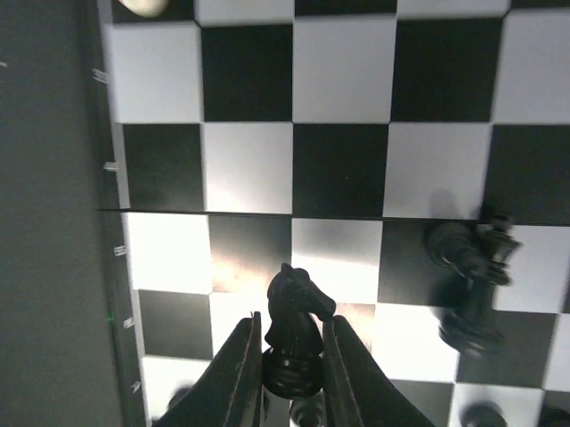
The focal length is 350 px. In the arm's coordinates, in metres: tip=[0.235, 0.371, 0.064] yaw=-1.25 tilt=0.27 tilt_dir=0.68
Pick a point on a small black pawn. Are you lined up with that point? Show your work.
Small black pawn: at (479, 413)
Going straight down, the gripper lands at: (300, 284)
Error right in the picture ≈ 0.068 m
Error up in the picture ≈ -0.049 m
Picture right, in the arm's axes = (cos(yaw), sin(yaw)) = (cos(-1.25), sin(-1.25)) = (0.315, -0.949)
Picture up, in the arm's axes = (-sin(yaw), cos(yaw)) = (0.949, 0.315)
Move = error right × picture right + error up × picture up = 0.068 × (0.315, -0.949) + (-0.049) × (0.949, 0.315) = (-0.025, -0.080) m
Target = tip + move = (0.235, 0.371) + (-0.025, -0.080) = (0.210, 0.291) m
Distance to move = √((-0.025)² + (-0.080)²) = 0.084 m
Lined up (within 0.02 m)? 0.084 ≥ 0.02, so no
